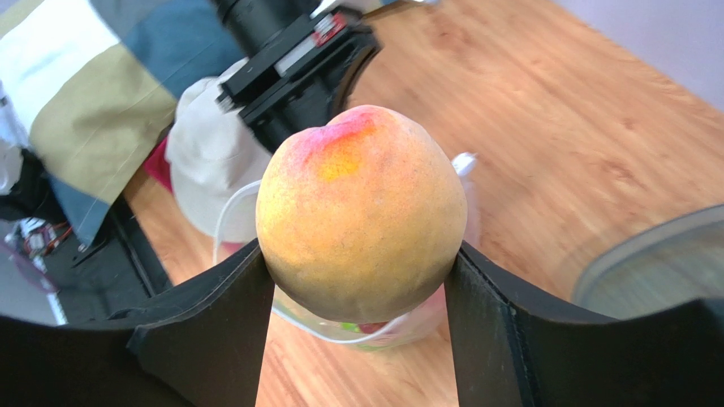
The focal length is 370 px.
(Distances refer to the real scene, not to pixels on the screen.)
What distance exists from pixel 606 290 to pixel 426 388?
0.24 m

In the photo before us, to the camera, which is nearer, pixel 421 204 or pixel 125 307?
pixel 421 204

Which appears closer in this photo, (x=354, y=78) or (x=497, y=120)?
(x=354, y=78)

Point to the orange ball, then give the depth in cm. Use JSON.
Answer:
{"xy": [361, 212], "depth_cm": 10.0}

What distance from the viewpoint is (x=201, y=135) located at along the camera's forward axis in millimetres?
402

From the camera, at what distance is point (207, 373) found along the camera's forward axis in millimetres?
82

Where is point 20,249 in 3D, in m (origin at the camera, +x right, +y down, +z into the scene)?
(-0.535, 0.074, 0.574)

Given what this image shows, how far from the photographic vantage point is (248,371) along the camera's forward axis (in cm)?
11.1

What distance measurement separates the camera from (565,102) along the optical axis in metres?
0.50

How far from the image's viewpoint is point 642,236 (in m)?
0.36

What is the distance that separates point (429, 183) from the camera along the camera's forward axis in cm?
10.7

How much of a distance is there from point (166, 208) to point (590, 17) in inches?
27.17

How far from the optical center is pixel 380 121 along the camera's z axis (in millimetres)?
110

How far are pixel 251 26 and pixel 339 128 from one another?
14.9cm

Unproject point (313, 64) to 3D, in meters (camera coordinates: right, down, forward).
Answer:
(-0.026, -0.081, 0.215)

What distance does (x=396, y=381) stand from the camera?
0.43m

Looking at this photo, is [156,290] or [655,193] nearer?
[655,193]

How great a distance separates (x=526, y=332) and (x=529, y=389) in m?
0.01
